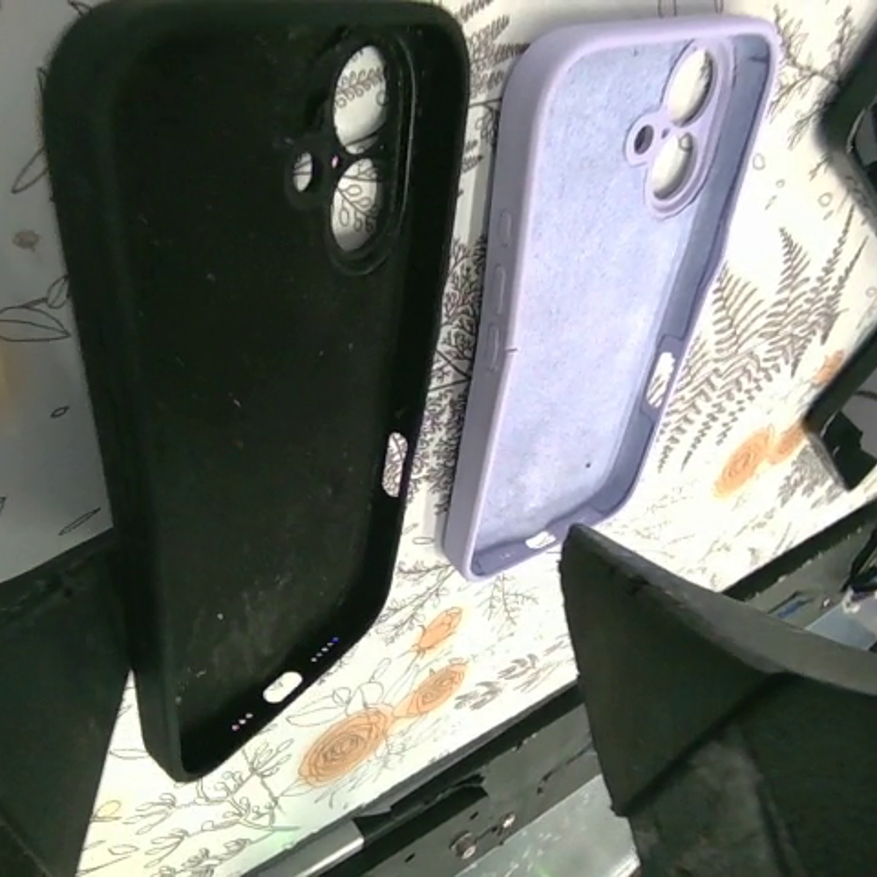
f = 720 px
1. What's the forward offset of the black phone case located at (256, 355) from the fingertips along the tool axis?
1.4 centimetres
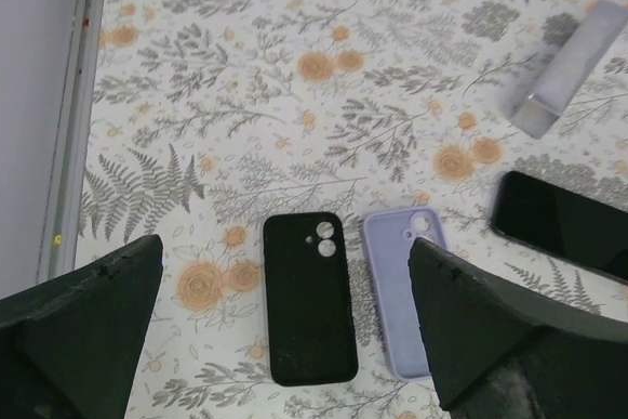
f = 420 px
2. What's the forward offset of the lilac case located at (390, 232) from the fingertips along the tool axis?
15.2 centimetres
